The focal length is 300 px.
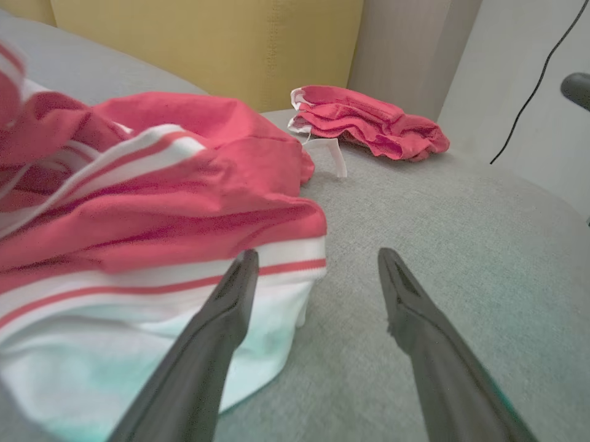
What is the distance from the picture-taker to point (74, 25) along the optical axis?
1.04 meters

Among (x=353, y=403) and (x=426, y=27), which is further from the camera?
(x=426, y=27)

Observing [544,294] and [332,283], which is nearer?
[332,283]

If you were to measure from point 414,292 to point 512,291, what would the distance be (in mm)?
172

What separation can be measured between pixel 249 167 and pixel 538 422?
19.4 centimetres

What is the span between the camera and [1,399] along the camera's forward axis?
108 millimetres

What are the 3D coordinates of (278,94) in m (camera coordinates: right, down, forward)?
(-0.033, -0.256, 0.621)

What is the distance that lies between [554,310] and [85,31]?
1.34m

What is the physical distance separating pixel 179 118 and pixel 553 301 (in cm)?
29.5

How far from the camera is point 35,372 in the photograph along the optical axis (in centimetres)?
10.6

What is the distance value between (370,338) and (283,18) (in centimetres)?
58.4

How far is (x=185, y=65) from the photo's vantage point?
0.71 meters

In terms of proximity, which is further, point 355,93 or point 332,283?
point 355,93

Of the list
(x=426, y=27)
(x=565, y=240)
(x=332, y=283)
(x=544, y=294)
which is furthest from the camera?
(x=426, y=27)

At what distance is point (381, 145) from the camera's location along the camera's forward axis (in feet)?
1.07

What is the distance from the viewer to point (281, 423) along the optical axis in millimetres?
113

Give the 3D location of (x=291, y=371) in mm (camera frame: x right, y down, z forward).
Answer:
(-2, 67, 129)

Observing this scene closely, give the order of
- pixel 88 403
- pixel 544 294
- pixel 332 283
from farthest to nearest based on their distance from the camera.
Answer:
pixel 544 294, pixel 332 283, pixel 88 403

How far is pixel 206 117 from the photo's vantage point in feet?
0.68

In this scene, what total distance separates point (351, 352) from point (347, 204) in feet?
0.43

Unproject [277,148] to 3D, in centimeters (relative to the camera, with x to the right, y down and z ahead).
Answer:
(-1.0, -4.5, 19.0)

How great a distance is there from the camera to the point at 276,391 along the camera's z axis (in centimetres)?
12.2

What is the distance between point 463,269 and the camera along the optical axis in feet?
0.68
